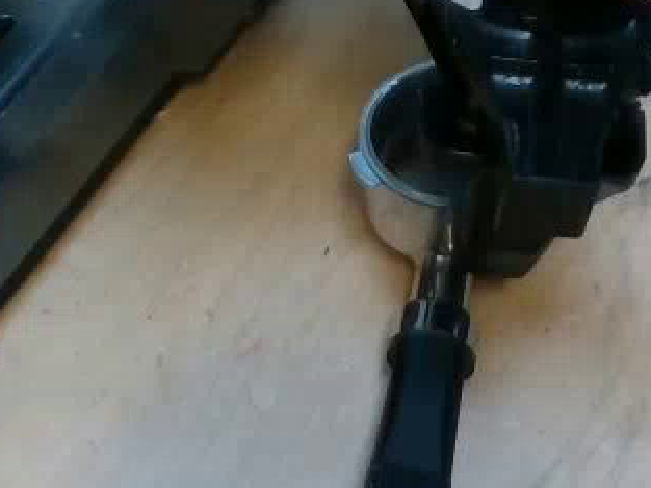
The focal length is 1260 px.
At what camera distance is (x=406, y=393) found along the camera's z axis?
1.148ft

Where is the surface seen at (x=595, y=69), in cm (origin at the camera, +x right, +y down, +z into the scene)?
(6.1, -3.9, 28.7)

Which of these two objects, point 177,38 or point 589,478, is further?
point 177,38

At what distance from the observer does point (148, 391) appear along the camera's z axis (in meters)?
0.37

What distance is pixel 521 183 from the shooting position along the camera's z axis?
275mm

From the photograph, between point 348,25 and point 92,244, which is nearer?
point 92,244

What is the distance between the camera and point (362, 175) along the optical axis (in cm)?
37.6

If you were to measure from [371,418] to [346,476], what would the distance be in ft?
0.07

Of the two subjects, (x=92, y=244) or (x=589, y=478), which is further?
(x=92, y=244)

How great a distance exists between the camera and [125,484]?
35.7cm

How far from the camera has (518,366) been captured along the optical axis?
0.38 meters

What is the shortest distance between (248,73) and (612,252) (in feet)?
0.45

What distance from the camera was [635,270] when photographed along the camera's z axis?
393 millimetres

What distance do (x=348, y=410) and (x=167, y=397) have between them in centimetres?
5.4

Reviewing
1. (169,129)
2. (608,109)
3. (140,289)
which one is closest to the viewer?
(608,109)

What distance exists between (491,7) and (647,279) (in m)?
0.13

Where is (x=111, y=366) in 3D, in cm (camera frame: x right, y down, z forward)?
(-6.4, 3.7, 37.6)

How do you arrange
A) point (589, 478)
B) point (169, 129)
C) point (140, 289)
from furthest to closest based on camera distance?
point (169, 129) → point (140, 289) → point (589, 478)

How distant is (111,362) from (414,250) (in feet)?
0.32

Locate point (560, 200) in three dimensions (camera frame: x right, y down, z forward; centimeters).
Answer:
(5.2, -1.0, 27.9)

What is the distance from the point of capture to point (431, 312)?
361 mm

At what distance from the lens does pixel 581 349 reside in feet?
1.24

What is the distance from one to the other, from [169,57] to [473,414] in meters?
0.15
